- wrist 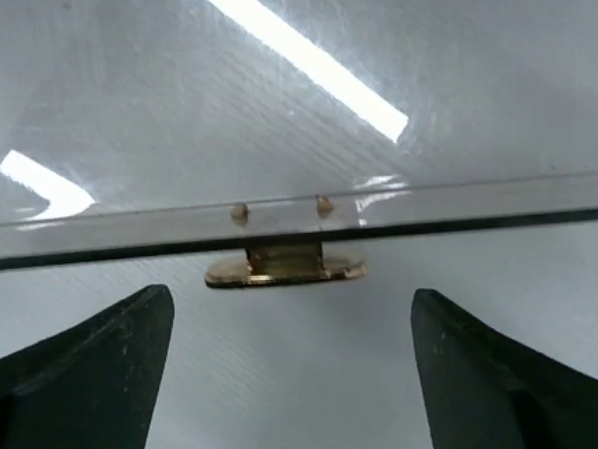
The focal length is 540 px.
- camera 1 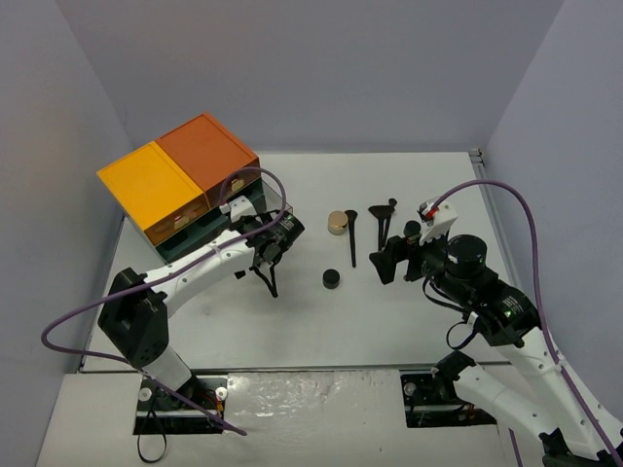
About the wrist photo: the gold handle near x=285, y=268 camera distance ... 9.8 inches
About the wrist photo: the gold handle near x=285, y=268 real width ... 0.7 inches
